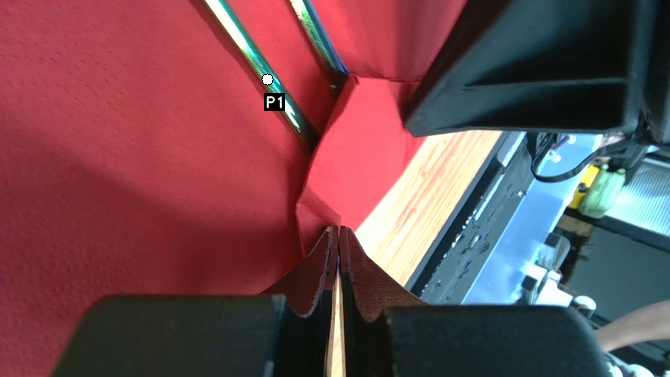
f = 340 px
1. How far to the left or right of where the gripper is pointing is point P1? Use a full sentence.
The lateral offset of point P1 from the gripper fingertips is 2.0 cm left.
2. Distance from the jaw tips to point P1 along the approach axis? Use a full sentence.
The forward distance from the fingertips along the tool axis to point P1 is 0.6 cm.
